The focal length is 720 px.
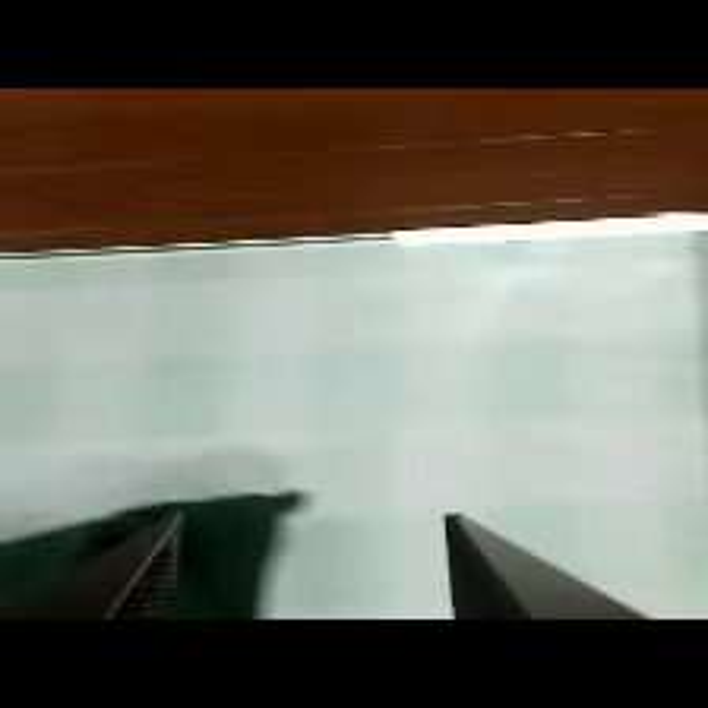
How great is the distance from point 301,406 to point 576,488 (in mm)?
129

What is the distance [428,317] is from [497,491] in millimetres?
90

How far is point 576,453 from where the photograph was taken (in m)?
0.330

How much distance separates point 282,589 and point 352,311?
136 mm

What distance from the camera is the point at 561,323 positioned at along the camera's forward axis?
0.349m

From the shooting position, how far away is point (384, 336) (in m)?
0.350

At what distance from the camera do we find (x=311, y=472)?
1.081 feet

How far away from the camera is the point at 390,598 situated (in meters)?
0.315

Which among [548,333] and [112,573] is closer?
[112,573]

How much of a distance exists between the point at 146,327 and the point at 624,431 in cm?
23.0

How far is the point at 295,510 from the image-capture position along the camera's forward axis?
32.7cm

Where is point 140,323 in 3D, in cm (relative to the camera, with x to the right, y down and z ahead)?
(-8.2, -3.5, 35.5)

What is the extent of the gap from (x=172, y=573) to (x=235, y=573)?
0.140 metres

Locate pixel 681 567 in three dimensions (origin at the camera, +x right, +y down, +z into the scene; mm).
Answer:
(161, 75, 315)

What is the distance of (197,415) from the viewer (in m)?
0.339

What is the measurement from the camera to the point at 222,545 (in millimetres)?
323

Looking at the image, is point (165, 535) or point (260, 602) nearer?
point (165, 535)

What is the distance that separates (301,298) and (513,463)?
12.8 centimetres

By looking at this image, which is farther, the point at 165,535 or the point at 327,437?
the point at 327,437

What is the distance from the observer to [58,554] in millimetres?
325

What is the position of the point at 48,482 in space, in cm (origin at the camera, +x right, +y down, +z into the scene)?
(-11.8, 4.0, 33.0)
